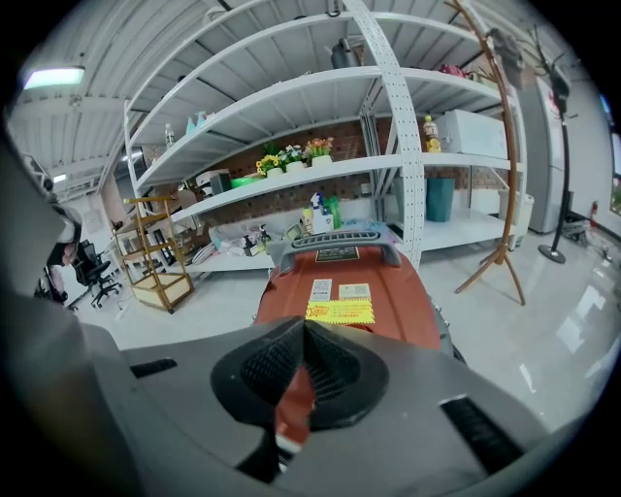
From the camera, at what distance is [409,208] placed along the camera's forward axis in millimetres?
588

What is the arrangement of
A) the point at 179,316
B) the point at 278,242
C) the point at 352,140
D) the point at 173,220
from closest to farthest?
1. the point at 278,242
2. the point at 179,316
3. the point at 173,220
4. the point at 352,140

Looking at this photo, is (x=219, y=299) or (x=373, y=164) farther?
(x=219, y=299)

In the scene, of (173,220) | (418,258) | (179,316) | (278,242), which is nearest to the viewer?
(278,242)

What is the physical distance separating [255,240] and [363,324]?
0.987 m

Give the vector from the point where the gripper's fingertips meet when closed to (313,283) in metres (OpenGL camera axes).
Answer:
(0.014, 0.011, -0.066)

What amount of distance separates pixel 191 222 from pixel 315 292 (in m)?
2.061

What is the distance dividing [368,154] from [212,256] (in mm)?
1505

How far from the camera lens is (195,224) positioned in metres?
1.560

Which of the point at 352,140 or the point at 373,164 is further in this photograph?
the point at 352,140

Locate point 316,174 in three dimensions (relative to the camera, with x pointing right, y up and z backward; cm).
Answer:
(3.7, 32.6, -60.0)

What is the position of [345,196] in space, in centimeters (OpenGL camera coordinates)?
(32.8, 45.6, -121.9)

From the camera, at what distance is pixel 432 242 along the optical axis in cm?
65.2

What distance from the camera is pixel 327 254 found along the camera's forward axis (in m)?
0.211

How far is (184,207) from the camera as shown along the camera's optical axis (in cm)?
76.5

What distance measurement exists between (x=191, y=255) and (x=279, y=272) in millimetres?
1252

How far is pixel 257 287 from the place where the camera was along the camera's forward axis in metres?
0.933

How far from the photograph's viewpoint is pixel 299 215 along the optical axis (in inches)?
52.08

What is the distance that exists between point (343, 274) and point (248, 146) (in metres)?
1.402

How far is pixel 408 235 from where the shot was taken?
641mm

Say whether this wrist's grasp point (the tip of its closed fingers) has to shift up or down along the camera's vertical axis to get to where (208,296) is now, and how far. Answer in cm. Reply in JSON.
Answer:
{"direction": "down", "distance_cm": 29.8}

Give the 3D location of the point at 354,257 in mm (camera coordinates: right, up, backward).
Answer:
(62, -12, -193)

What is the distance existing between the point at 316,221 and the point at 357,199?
581 mm

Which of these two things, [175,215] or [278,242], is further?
[175,215]

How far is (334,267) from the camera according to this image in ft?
0.614

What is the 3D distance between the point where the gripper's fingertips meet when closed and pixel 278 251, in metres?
0.324

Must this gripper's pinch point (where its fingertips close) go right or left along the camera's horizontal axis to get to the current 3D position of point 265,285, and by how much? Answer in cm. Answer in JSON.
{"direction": "left", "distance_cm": 27.8}
